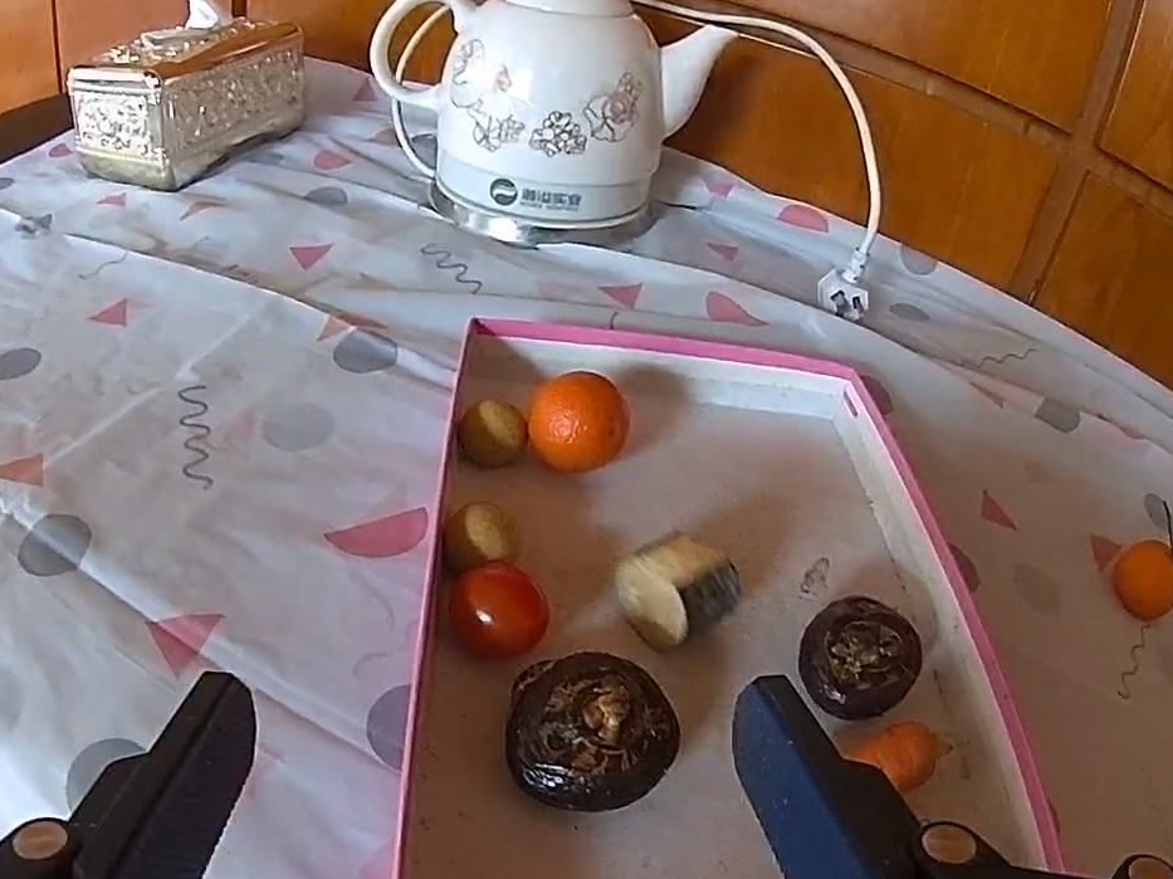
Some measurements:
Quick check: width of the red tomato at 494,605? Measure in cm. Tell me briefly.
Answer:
Looks like 2.8 cm.
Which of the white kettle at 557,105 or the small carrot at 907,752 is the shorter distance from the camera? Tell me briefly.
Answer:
That's the small carrot.
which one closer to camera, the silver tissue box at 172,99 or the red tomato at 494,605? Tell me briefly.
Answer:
The red tomato.
